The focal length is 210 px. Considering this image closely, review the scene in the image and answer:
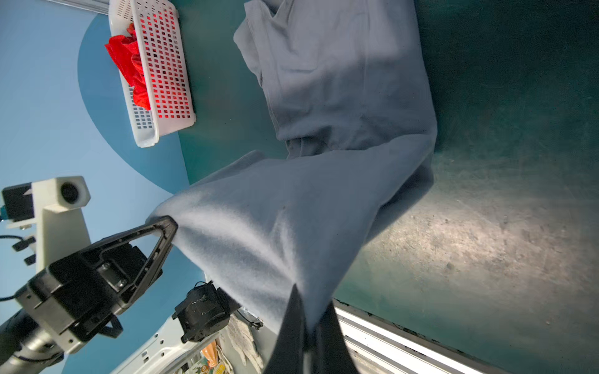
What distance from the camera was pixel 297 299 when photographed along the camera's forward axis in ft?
0.259

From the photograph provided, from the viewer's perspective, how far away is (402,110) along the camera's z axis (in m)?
0.200

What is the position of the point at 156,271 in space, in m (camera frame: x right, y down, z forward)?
(-0.152, 0.092, 0.220)

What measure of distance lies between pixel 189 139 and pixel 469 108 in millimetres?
632

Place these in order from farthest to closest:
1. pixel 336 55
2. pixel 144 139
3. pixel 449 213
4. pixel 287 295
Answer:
pixel 144 139 > pixel 336 55 > pixel 449 213 > pixel 287 295

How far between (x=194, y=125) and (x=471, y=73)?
577 millimetres

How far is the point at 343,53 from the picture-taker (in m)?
0.227

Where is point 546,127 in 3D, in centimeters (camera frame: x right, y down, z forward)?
(17.9, -3.4, 15.3)

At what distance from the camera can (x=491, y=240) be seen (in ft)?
0.611

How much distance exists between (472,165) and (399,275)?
0.457ft

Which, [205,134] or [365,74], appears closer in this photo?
[365,74]

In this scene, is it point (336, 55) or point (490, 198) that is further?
point (336, 55)

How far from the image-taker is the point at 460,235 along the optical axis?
0.202 m

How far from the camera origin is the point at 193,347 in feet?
1.292

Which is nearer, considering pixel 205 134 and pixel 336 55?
pixel 336 55

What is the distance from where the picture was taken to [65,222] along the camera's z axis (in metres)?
0.198

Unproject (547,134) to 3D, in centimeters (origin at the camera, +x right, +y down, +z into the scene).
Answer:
(18.1, -2.9, 15.3)

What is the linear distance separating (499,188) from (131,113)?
2.651 ft

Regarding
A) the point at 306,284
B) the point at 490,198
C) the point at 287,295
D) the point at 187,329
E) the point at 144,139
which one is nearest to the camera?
the point at 306,284

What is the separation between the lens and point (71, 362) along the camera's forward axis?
56.7 cm

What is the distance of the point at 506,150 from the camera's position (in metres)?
0.169

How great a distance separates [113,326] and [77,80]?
0.659m

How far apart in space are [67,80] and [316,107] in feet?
2.300
